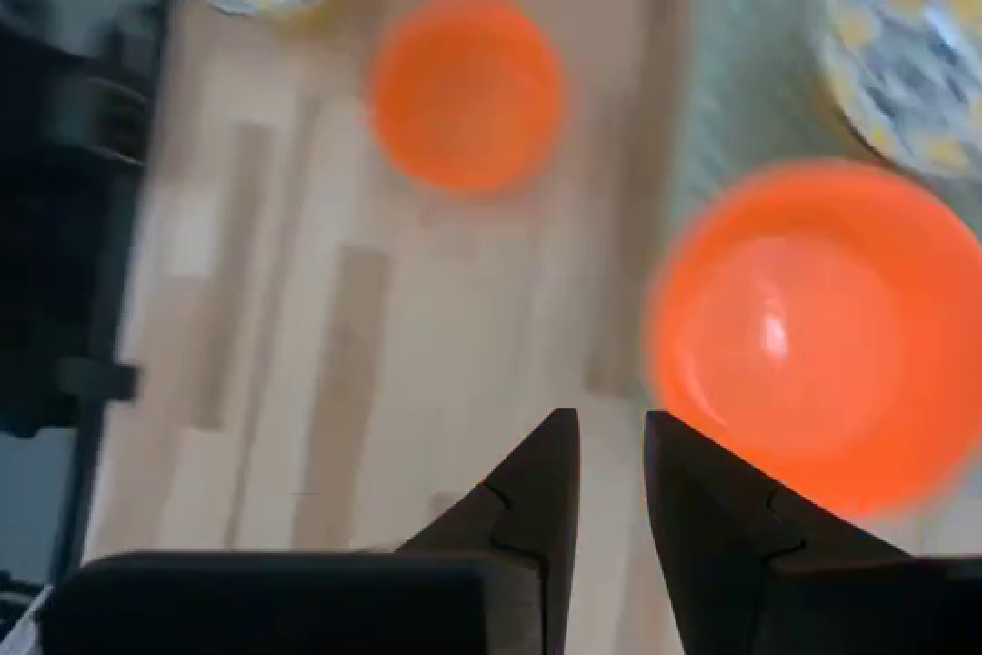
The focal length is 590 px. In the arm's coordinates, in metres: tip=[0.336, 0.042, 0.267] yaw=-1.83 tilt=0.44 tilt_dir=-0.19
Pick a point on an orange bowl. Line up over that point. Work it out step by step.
Orange bowl: at (830, 333)
Spot straight below the gripper: (585, 394)
Error right in the picture: about 0.090 m
Error up in the picture: about 0.027 m
Picture right, in the arm's axes = (cos(yaw), sin(yaw)) = (cos(-1.83), sin(-1.83)) = (-0.256, -0.967)
Picture up, in the arm's axes = (-sin(yaw), cos(yaw)) = (0.967, -0.256)
Move = error right * picture right + error up * picture up = 0.090 * (-0.256, -0.967) + 0.027 * (0.967, -0.256) = (0.003, -0.094) m
Goal = tip + move = (0.336, 0.042) + (0.003, -0.094) = (0.339, -0.052) m
Distance to move = sqrt(0.003^2 + (-0.094)^2) = 0.094 m
Lined up before moving (within 0.02 m)? 0.094 >= 0.02, so no
